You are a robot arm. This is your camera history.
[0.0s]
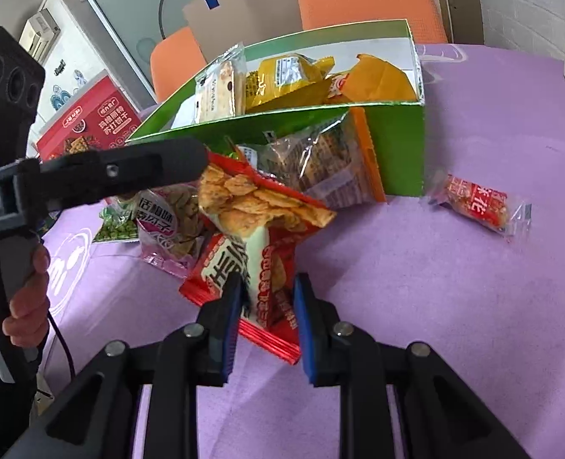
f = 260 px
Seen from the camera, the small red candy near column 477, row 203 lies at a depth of 4.5 inches.
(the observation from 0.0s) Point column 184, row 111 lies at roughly 9.4 inches from the camera.
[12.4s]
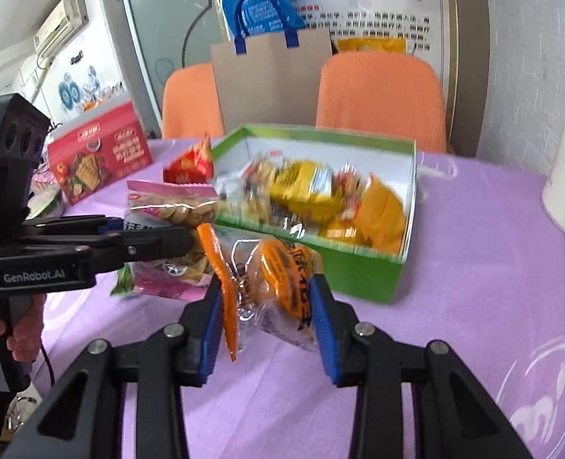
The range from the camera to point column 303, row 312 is 4.4 inches.
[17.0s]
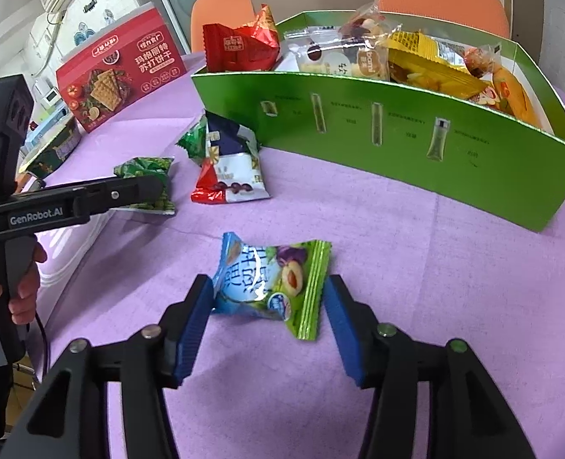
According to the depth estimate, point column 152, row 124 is 11.4 inches from the camera.
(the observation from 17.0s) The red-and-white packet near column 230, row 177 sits 6.3 inches from the camera.
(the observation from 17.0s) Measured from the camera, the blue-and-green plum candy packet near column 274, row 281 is 4.7 inches away.
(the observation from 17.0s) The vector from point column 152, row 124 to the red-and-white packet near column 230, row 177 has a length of 8.4 inches.
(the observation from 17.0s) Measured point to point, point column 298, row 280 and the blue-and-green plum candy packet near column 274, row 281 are 0.4 inches apart.
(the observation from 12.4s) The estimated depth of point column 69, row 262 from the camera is 3.1 inches.
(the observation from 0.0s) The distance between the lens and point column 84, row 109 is 14.6 inches.
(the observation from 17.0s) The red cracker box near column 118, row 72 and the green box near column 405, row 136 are 18.1 inches apart.
